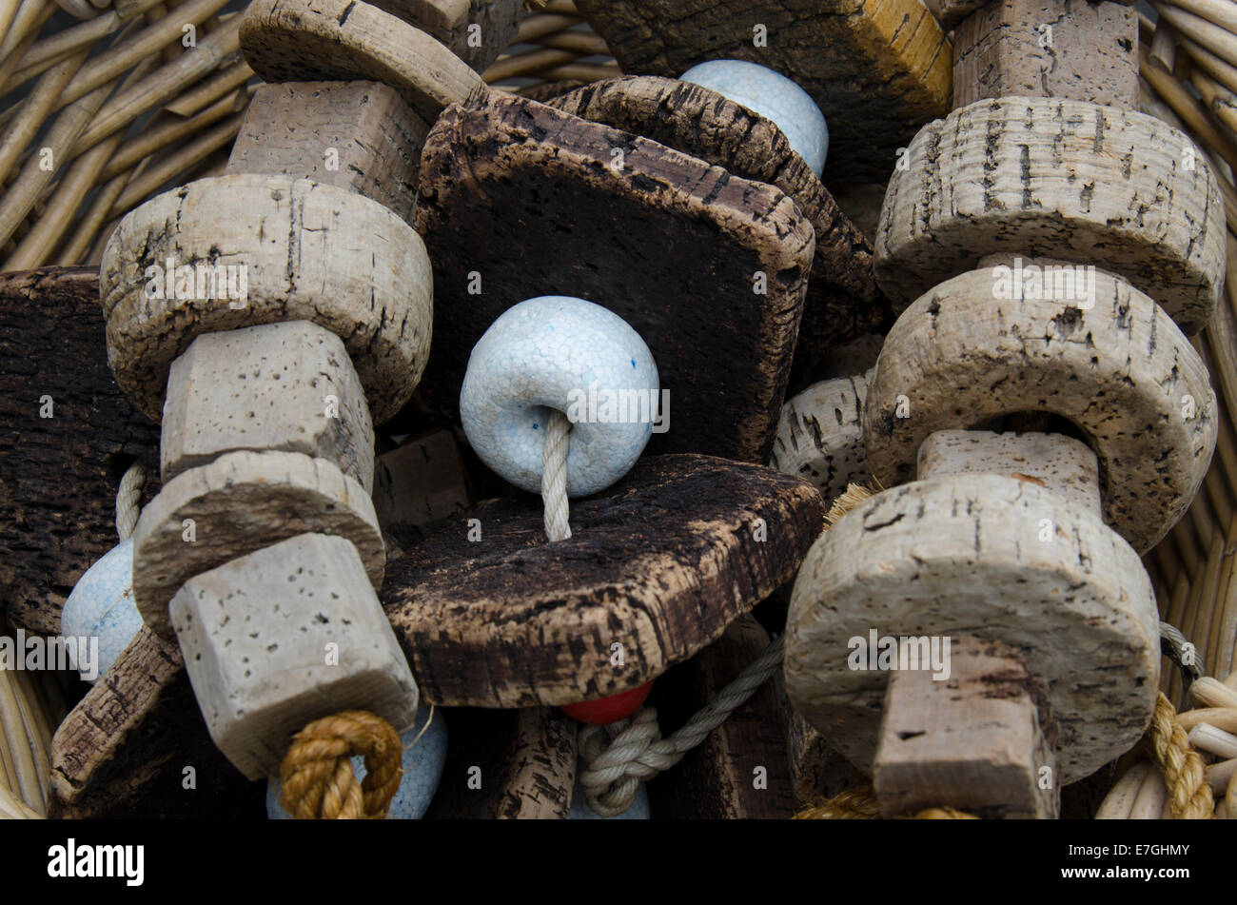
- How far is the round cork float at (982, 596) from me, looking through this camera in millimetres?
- 485 mm.
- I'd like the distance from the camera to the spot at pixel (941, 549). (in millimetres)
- It's 481 mm away.
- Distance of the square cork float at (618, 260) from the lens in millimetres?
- The square cork float at (618, 260) sits about 594 mm away.
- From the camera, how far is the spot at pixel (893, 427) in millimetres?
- The camera is 574 mm from the spot at pixel (893, 427).
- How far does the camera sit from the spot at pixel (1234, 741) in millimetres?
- I'd say 522 mm.
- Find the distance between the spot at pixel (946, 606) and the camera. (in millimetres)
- About 490 mm from the camera.
